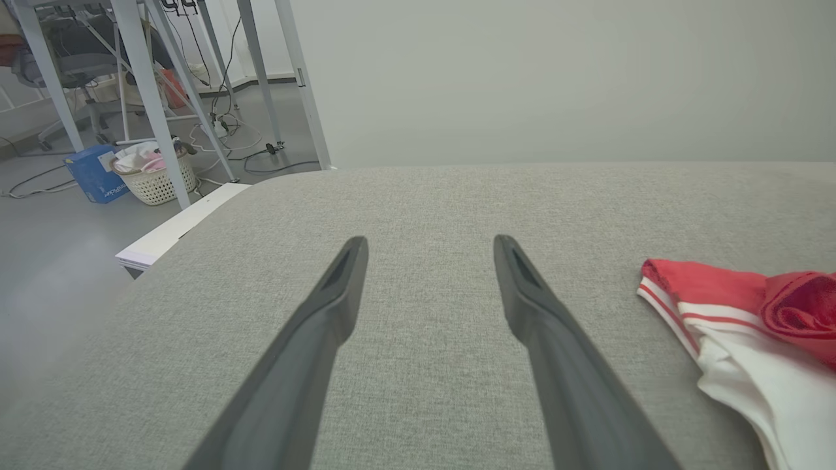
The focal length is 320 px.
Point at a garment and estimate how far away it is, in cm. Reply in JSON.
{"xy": [765, 377], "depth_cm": 14.5}
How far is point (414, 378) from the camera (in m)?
0.195
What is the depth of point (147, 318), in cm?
26.1
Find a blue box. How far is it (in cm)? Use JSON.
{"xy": [100, 181], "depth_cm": 126.0}
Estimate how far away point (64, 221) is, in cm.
124.9
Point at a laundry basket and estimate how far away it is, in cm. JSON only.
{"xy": [149, 185], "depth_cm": 116.0}
